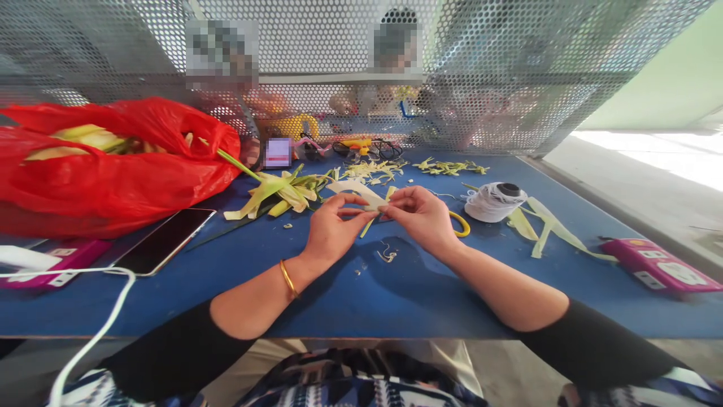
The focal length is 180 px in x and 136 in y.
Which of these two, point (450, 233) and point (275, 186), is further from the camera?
point (275, 186)

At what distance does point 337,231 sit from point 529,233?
356mm

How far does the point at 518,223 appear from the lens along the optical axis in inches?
13.48

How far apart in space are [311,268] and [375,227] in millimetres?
176

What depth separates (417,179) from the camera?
479 millimetres

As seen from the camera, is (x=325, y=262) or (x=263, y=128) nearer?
(x=325, y=262)

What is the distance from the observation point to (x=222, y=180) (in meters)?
0.354

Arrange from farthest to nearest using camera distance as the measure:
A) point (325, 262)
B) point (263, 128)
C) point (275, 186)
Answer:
point (263, 128), point (275, 186), point (325, 262)

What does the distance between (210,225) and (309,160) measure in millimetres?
333

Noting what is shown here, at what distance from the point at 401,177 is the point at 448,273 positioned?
1.029 feet

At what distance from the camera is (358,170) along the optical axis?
0.501 m

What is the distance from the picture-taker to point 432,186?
18.06 inches

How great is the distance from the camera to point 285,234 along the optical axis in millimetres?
339

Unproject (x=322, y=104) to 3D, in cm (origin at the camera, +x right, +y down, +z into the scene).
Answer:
(-18.0, -69.4, 95.5)

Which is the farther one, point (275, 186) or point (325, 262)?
point (275, 186)

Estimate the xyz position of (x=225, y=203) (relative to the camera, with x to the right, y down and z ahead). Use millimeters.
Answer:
(-297, 2, 409)

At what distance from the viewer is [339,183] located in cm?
23.0

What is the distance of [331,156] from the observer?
56.5cm

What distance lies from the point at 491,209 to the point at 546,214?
169mm

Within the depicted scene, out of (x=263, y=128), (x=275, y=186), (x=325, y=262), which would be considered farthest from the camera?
(x=263, y=128)

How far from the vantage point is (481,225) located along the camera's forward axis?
1.168ft

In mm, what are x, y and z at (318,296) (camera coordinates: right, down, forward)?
(-53, 177, 253)

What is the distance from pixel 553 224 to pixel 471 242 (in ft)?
0.618
